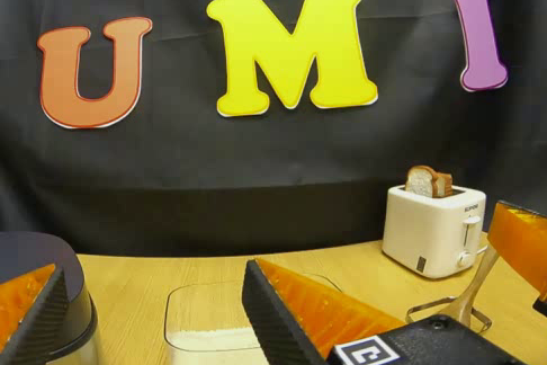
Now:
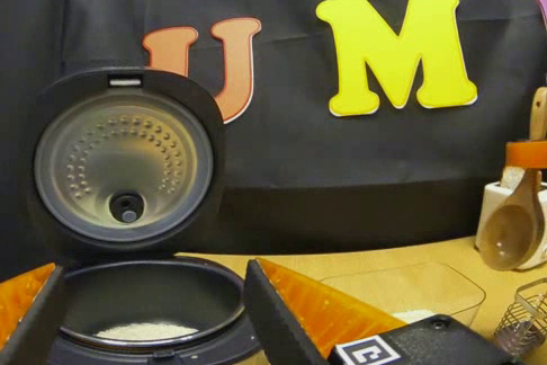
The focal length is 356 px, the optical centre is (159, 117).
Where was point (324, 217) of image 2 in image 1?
[214, 220]
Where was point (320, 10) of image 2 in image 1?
[211, 9]
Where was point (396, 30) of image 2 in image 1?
[290, 29]
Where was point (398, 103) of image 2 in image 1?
[290, 103]
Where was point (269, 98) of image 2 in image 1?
[157, 98]
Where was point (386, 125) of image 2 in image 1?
[278, 126]
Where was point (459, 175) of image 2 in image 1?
[358, 177]
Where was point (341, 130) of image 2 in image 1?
[230, 130]
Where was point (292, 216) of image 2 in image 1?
[180, 219]
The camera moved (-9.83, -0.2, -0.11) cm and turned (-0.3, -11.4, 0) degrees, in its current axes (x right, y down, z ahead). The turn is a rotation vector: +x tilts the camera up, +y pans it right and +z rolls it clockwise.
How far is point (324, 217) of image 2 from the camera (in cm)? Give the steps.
In image 1: (214, 220)
Lens distortion: too large to triangulate
Depth by eye ≈ 67.0 cm
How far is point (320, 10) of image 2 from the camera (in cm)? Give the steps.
In image 1: (211, 9)
Lens distortion: too large to triangulate
Depth by eye ≈ 68.5 cm
